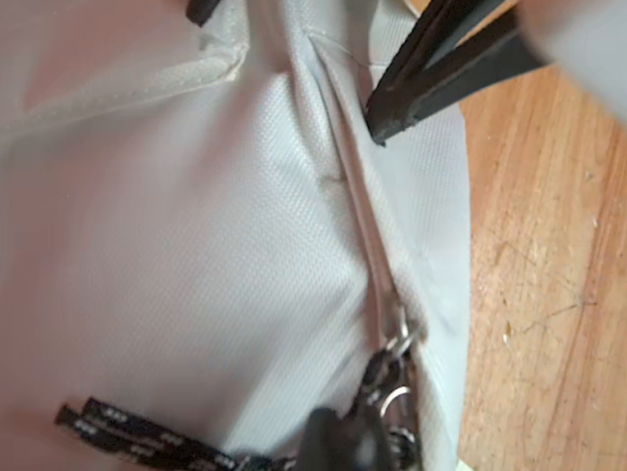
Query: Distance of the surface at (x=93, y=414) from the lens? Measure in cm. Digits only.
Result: 14
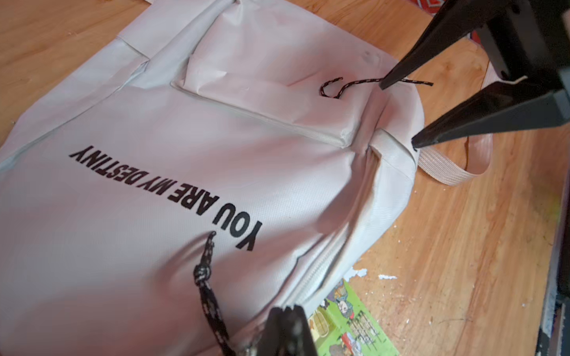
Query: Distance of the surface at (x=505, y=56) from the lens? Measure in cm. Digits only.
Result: 18
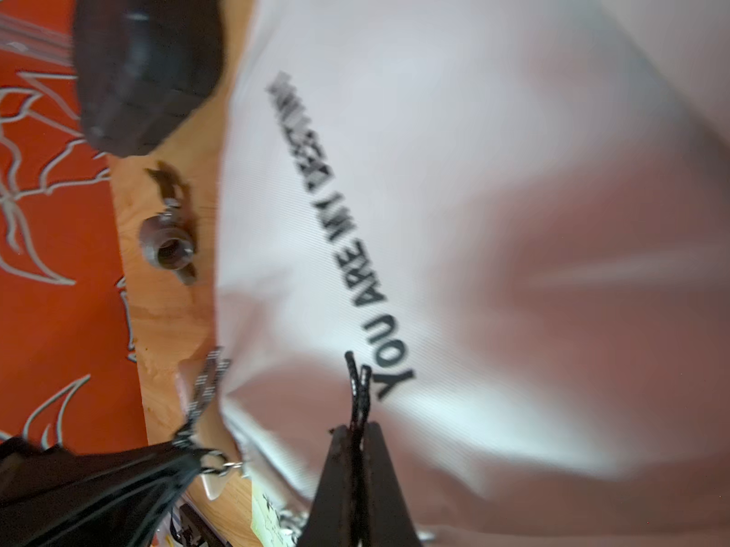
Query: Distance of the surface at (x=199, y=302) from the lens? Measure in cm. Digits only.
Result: 35
